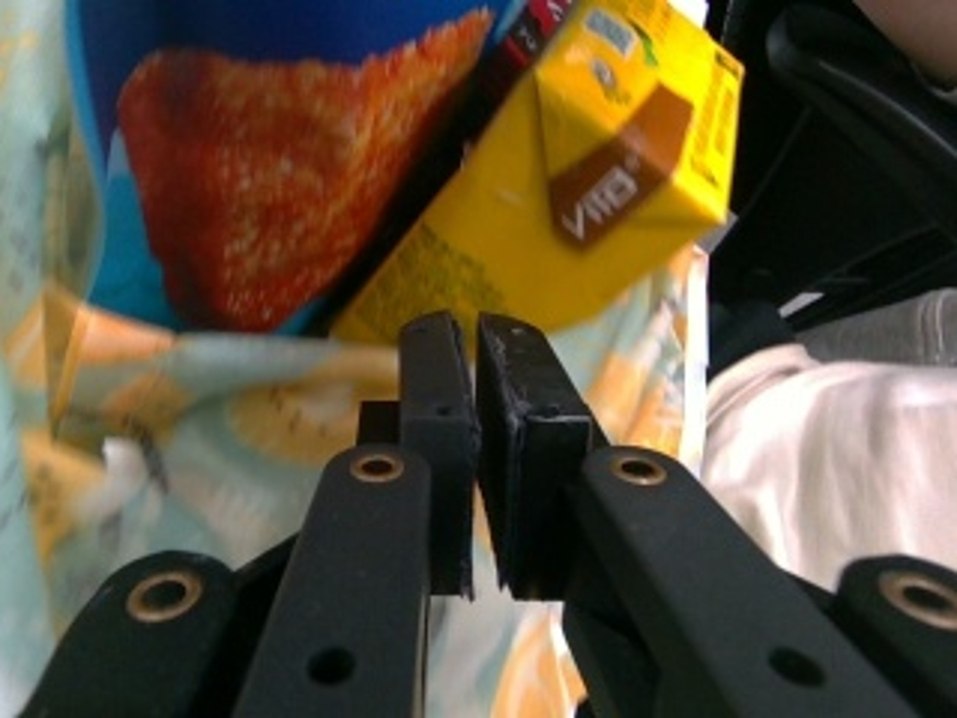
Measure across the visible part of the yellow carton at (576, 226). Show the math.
Physical size ≈ 3.7 cm
Edge pixels: (477, 150), (641, 275)
Size in the image = √((641 − 477)² + (275 − 150)²) = 206 px
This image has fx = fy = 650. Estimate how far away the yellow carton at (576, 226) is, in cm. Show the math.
Depth = focal length × physical size ÷ size in the image = 650 × 3.7 ÷ 206 = 11.7 cm
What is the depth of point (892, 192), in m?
0.37
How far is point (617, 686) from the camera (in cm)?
6.6
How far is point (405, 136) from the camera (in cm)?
11.6
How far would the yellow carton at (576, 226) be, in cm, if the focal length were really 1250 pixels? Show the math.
Depth = focal length × physical size ÷ size in the image = 1250 × 3.7 ÷ 206 = 22.5 cm
